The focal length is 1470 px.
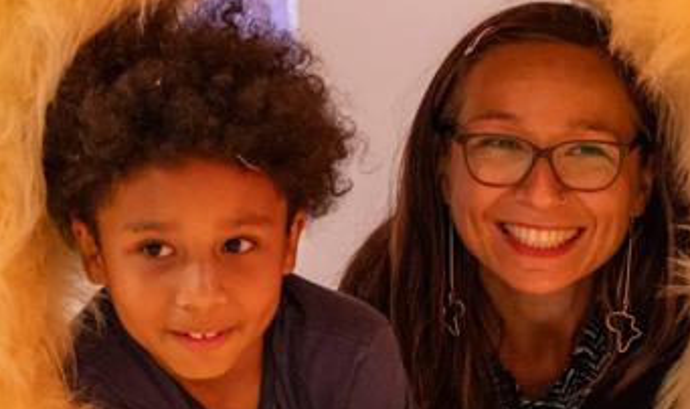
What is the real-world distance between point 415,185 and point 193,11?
287 mm

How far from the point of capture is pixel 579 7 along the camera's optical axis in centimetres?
118

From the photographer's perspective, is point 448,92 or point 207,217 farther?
point 448,92

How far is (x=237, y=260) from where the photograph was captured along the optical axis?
1.06 m

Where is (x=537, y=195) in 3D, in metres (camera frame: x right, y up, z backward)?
(0.15, 0.01, -1.10)

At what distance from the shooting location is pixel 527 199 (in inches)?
43.5

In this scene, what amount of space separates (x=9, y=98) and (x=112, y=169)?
0.46 feet

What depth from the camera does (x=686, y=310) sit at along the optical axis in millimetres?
1122

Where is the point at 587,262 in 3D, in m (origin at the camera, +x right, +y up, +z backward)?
(0.19, -0.05, -1.14)

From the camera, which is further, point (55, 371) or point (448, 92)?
point (448, 92)

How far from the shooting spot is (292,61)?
114 cm

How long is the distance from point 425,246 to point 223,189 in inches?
12.4

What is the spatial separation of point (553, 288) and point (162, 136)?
0.33m

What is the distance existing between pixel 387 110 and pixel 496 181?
0.90 m

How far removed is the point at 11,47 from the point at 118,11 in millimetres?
78

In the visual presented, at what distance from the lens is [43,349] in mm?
993

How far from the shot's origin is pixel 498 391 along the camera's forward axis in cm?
127

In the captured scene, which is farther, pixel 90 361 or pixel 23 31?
pixel 90 361

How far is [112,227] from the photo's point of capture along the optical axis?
1.05 m

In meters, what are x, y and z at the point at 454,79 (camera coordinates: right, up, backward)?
(0.09, 0.10, -1.22)

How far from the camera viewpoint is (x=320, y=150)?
1105 mm
